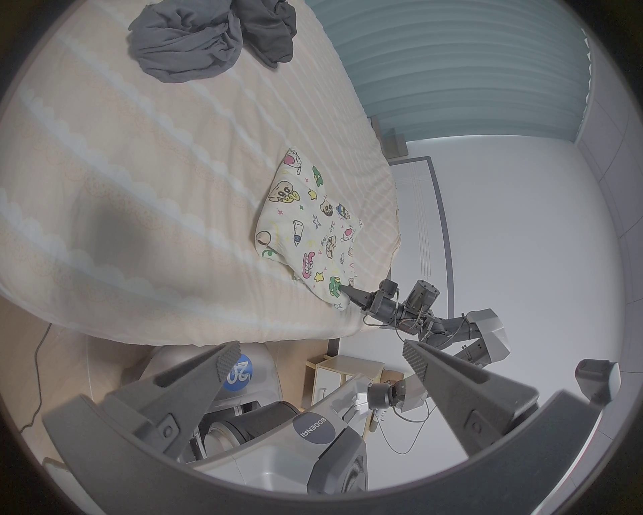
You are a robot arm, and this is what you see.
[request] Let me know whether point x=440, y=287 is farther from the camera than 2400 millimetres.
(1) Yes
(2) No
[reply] (2) No
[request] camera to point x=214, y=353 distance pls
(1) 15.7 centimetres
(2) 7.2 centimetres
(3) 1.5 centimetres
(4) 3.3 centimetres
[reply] (2) 7.2 centimetres
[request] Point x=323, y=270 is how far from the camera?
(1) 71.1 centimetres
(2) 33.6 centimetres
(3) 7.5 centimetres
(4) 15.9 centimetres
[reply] (2) 33.6 centimetres
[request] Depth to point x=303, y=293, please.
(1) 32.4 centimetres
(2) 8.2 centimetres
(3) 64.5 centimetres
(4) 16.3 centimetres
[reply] (1) 32.4 centimetres
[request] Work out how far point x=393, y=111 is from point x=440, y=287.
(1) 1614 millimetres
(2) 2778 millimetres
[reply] (1) 1614 millimetres
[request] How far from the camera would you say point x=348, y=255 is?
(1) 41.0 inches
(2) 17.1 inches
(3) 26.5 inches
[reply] (2) 17.1 inches
